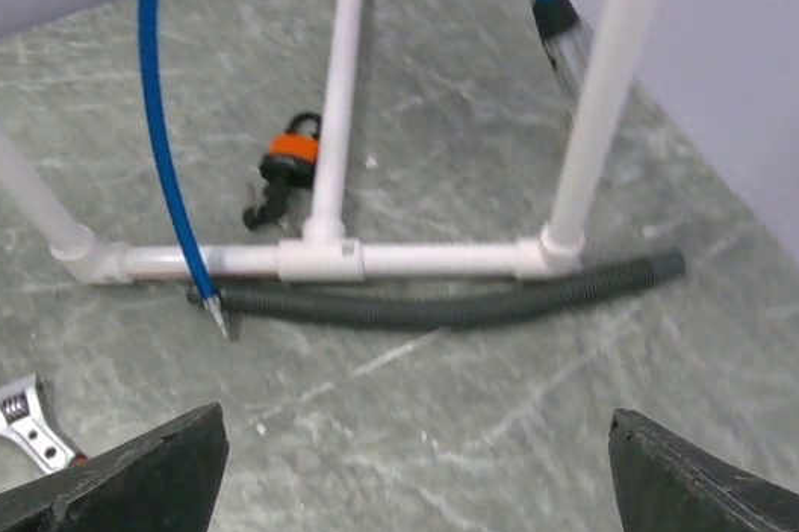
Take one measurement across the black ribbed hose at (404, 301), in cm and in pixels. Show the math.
Physical span ≈ 34.7 cm
Edge pixels: (228, 313), (657, 284)
Span in pixels = √((657 − 228)² + (313 − 284)²) = 430 px
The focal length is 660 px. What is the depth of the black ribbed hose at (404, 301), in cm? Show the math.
Depth = focal length × physical span ÷ span in pixels = 660 × 34.7 ÷ 430 = 53.3 cm
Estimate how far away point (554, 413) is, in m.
0.495
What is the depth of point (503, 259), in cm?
52.0
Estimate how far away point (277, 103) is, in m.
0.625
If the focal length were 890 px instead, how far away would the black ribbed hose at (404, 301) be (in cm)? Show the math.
Depth = focal length × physical span ÷ span in pixels = 890 × 34.7 ÷ 430 = 71.8 cm
